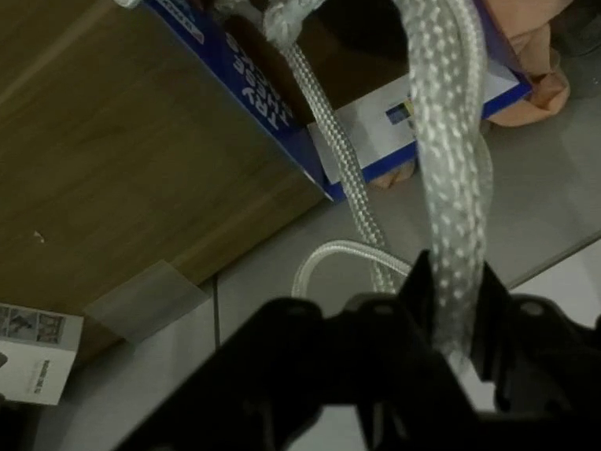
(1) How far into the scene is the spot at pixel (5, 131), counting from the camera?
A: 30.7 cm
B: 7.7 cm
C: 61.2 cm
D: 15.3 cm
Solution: C
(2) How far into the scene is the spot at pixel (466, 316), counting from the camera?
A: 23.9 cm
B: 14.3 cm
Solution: B
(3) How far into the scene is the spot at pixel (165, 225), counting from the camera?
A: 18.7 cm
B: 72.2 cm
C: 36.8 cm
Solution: B
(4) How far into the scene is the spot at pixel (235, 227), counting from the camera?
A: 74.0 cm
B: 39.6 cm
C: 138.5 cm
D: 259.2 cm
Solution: A
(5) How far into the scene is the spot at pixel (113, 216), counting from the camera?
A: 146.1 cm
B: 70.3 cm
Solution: B
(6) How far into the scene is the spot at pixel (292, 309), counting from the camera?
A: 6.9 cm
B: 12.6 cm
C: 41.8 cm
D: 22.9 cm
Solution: B
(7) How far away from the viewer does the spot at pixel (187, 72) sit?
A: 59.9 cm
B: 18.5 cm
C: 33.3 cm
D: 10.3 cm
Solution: A
